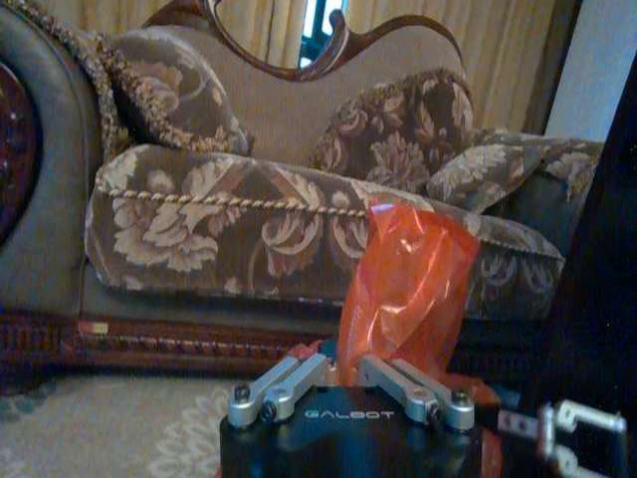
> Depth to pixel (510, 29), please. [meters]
~2.690 m
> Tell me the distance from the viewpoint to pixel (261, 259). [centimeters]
~70.0 cm
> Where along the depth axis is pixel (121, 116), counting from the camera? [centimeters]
~72.3 cm
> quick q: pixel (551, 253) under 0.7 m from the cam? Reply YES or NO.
NO
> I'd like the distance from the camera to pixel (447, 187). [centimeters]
~131.7 cm
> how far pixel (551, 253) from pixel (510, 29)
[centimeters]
~232.9 cm
